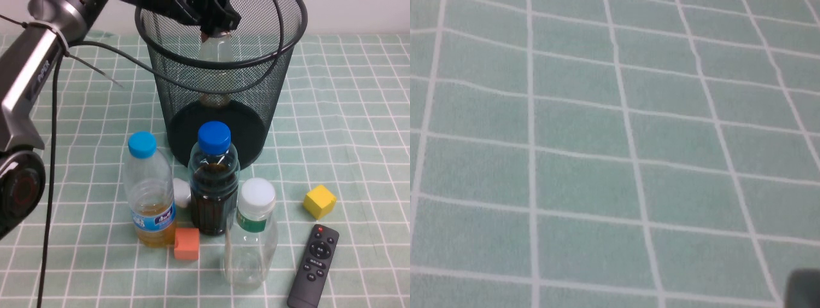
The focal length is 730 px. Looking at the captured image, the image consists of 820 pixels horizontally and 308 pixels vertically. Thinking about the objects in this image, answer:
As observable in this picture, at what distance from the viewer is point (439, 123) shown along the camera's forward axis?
13.79 inches

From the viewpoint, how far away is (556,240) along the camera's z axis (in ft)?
1.02

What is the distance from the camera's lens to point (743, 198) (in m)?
0.36

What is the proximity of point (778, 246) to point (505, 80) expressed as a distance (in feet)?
0.54

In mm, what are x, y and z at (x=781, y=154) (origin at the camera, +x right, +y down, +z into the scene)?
(90, 0, 402)

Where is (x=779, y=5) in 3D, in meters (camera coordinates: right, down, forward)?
(0.118, -0.106, 0.546)

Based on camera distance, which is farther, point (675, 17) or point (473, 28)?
point (675, 17)

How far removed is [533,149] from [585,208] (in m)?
0.04

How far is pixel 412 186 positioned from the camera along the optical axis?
314mm

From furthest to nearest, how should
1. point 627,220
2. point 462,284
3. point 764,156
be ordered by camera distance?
point 764,156
point 627,220
point 462,284

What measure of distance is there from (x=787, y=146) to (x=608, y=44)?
0.12 metres

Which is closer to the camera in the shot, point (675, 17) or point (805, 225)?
point (805, 225)

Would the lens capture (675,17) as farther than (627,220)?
Yes

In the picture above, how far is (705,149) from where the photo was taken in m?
0.39

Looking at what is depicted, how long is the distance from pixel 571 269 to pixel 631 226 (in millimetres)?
42

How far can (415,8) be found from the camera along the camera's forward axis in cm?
42.3

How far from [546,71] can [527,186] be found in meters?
0.10

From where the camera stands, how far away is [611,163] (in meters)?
0.36

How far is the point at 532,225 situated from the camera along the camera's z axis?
12.34 inches

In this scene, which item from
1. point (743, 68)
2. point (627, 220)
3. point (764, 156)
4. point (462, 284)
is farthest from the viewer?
point (743, 68)

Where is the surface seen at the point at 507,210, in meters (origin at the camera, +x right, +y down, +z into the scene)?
(-0.047, 0.025, 0.317)

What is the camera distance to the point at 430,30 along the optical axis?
1.347ft

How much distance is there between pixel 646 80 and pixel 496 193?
0.459ft
